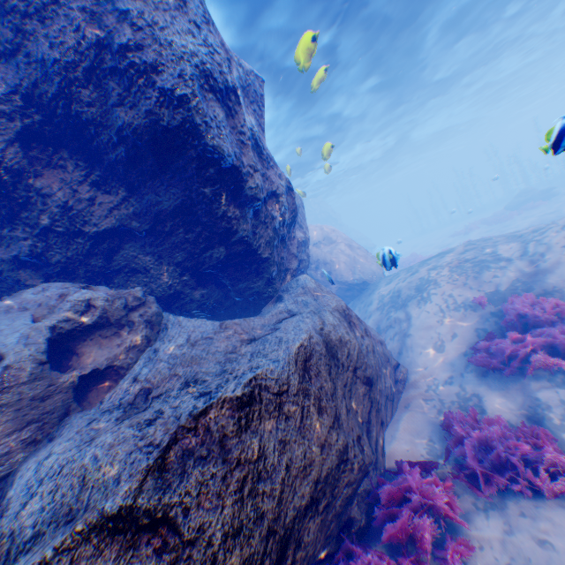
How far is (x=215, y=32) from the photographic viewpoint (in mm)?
5090

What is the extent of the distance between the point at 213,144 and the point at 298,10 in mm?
10262

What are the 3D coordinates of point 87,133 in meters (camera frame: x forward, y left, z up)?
(4.21, 2.90, 2.22)

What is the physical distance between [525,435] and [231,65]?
27.0ft

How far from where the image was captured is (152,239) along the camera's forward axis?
5316 mm

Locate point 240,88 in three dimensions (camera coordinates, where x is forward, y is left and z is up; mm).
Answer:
(5652, 839, 3877)

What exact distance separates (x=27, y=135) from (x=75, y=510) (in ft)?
15.3

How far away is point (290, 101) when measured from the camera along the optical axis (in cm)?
1605

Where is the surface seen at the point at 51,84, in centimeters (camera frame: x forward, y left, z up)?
(380, 310, 266)

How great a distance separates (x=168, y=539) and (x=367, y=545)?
10.5 feet

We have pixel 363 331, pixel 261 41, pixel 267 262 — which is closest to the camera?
pixel 363 331

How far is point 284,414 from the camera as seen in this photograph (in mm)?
2969

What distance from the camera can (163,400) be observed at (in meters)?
3.11

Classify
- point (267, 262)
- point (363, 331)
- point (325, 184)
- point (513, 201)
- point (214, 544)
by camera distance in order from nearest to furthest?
point (214, 544) < point (363, 331) < point (267, 262) < point (513, 201) < point (325, 184)

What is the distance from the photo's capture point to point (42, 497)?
7.11ft

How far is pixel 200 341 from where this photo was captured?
444 cm

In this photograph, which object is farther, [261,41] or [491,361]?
[261,41]

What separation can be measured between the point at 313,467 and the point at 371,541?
6.98ft

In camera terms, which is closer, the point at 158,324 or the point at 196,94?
the point at 196,94

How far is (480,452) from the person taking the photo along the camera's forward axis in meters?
4.58

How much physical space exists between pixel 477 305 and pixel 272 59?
12.7m

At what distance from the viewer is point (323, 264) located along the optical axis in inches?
578

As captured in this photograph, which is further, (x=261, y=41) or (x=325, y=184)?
(x=325, y=184)
